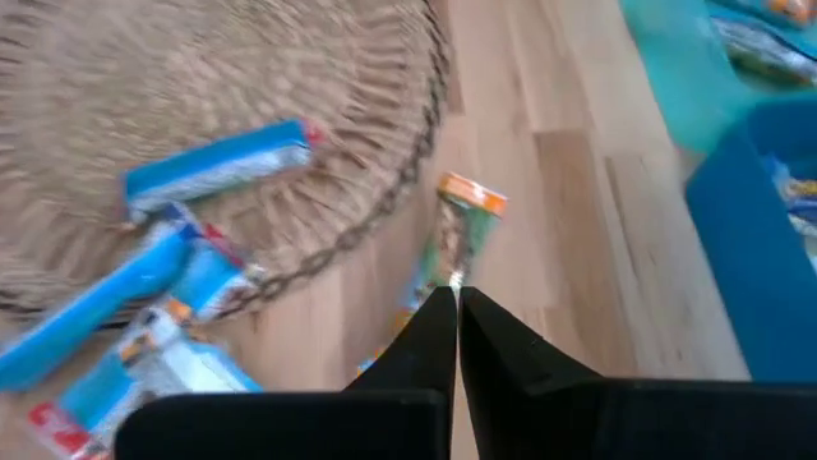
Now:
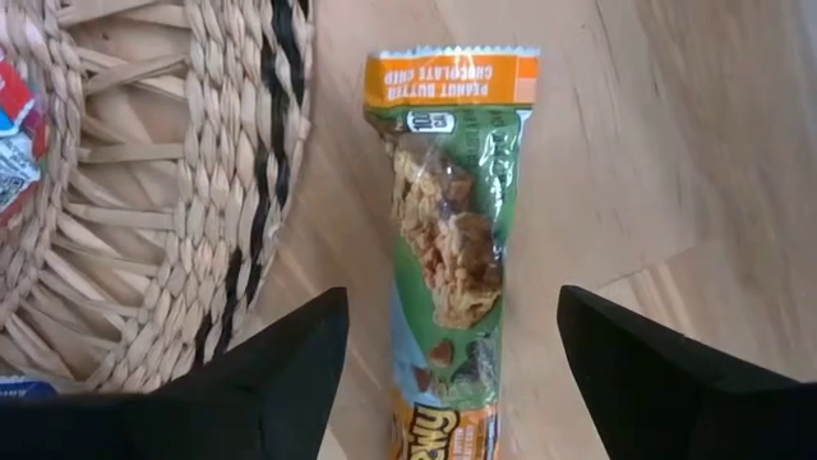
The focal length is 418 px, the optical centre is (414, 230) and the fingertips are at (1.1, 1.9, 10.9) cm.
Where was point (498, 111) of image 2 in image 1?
[486, 211]
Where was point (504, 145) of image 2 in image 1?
[485, 223]
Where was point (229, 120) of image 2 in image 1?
[380, 179]
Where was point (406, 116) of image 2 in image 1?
[451, 198]
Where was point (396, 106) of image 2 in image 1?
[449, 193]
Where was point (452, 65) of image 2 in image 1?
[474, 187]
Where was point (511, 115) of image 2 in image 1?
[490, 214]
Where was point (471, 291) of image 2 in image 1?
[453, 266]
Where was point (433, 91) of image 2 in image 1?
[464, 192]
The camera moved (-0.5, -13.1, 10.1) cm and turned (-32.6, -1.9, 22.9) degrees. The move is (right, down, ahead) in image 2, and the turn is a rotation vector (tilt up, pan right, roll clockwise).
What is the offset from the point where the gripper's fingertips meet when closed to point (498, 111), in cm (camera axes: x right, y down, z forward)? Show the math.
Match in image 1: (486, 211)
Lens distortion: small
Corrected for the turn = (486, 211) rotated by (32.6, 1.9, -22.9) degrees = (447, -99)
Shift in y = -99 - 111 = -210 px
Pixels from centre = -99 - 230 = -329 px
Depth = (focal length · move down - pixels from centre · move ahead) / shift = (418 · (-13.1) - (-329) · 10.1) / (-210) = (-5475.8 - (-3322.9)) / (-210) = -2152.9 / (-210) = 10.3 cm
Right of the camera = (x - centre x) · depth / focal length = (498 - 414) · 10.3 / 418 = 2.1 cm
Down from the camera = (y - centre y) · depth / focal length = (111 - 230) · 10.3 / 418 = -2.9 cm
Offset = (right, down, depth) - fingertips = (2.1, -2.9, 10.3) - (1.1, 1.9, 10.9) = (1.0, -4.8, -0.6) cm
Would closing now pinch that exact spot? no
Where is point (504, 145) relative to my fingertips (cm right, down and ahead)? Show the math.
Match in image 1: (485, 223)
Lens distortion: small
Corrected for the turn = (485, 223) rotated by (32.6, 1.9, -22.9) degrees = (451, -81)
Shift in y = -81 - 145 = -226 px
Pixels from centre = -81 - 230 = -311 px
Depth = (focal length · move down - pixels from centre · move ahead) / shift = (418 · (-13.1) - (-311) · 10.1) / (-226) = (-5475.8 - (-3141.1)) / (-226) = -2334.7 / (-226) = 10.3 cm
Right of the camera = (x - centre x) · depth / focal length = (504 - 414) · 10.3 / 418 = 2.2 cm
Down from the camera = (y - centre y) · depth / focal length = (145 - 230) · 10.3 / 418 = -2.1 cm
Offset = (right, down, depth) - fingertips = (2.2, -2.1, 10.3) - (1.1, 1.9, 10.9) = (1.1, -4.0, -0.6) cm
Would closing now pinch that exact spot? no
